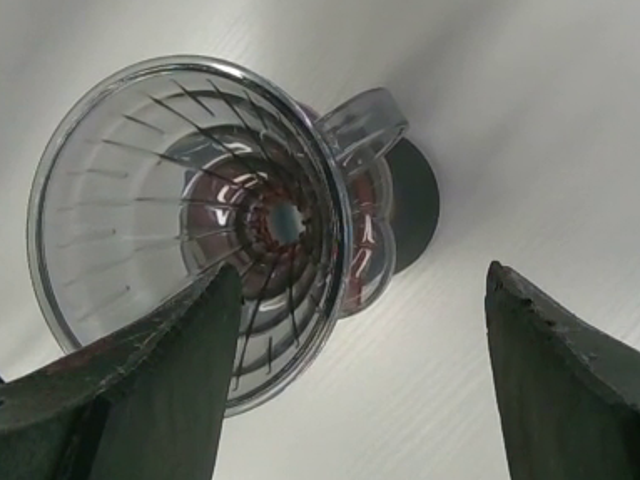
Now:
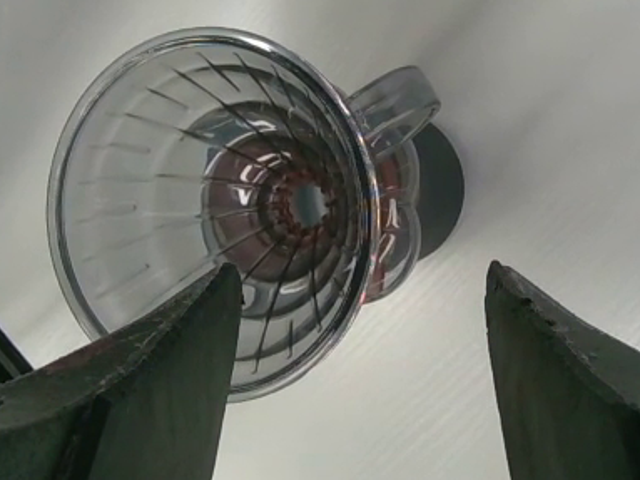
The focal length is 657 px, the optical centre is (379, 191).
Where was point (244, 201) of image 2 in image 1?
[222, 221]
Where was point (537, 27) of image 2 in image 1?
[505, 42]
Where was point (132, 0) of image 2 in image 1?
[107, 24]
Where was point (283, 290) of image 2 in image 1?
[262, 307]
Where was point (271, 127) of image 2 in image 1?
[246, 149]
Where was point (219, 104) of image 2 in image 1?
[194, 128]
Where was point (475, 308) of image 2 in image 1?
[457, 317]
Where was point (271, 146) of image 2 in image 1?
[247, 167]
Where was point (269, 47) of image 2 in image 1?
[241, 73]
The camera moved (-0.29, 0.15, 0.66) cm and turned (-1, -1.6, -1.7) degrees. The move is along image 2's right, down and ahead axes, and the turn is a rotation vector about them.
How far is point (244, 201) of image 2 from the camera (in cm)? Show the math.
Same point in image 1: (222, 221)
Lens distortion: small
Corrected for the turn = (222, 221) rotated by (1, 1.6, 1.7) degrees = (241, 205)
Disparity in y = 205 - 201 = 4 px, too small to triangulate
Depth by eye ≈ 24.1 cm
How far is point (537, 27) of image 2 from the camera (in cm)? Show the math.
Same point in image 1: (505, 42)
Lens distortion: small
Corrected for the turn = (505, 42) rotated by (1, 1.6, 1.7) degrees = (529, 33)
Disparity in x = 529 - 537 = -8 px, too small to triangulate
Depth by eye ≈ 35.6 cm
